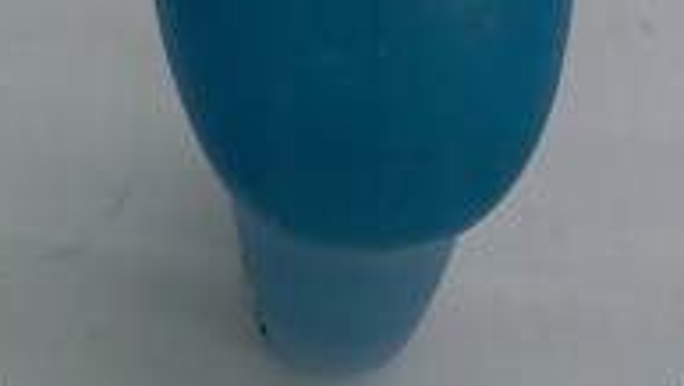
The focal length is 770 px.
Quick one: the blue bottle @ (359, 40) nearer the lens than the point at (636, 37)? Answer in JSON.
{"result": true}
